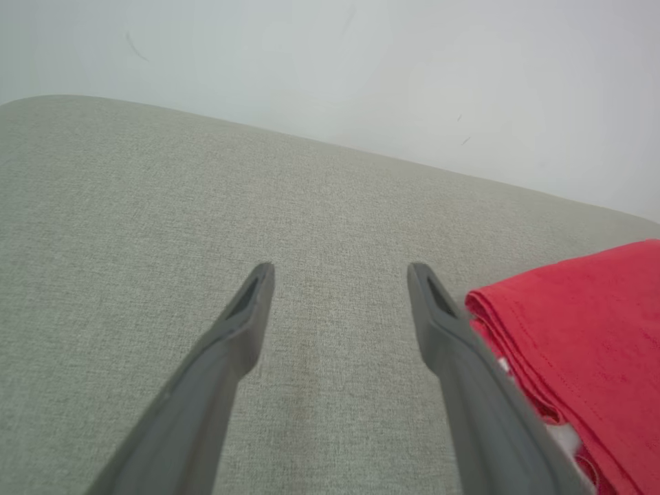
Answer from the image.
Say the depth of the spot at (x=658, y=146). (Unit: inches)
I'd estimate 24.4 in.
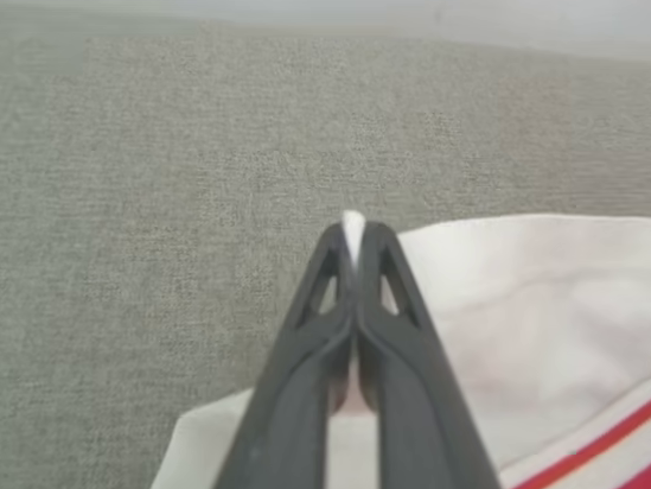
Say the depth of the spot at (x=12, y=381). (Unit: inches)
I'd estimate 5.6 in.
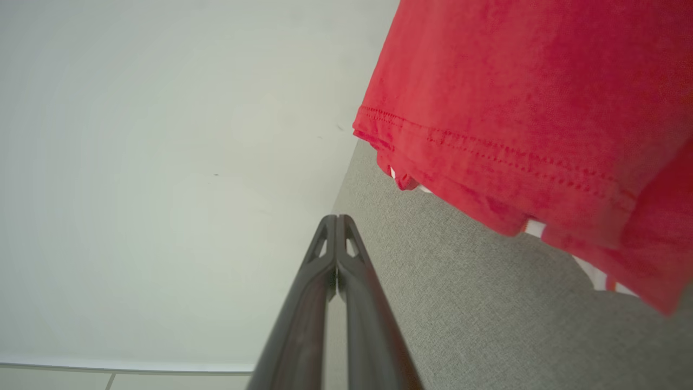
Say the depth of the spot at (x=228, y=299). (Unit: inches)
I'd estimate 33.5 in.
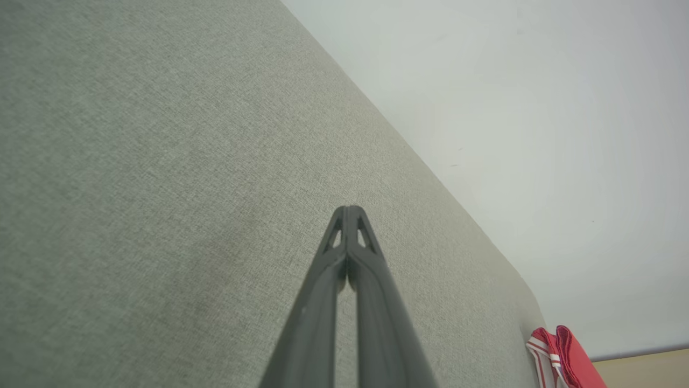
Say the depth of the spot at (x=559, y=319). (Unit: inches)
I'd estimate 37.2 in.
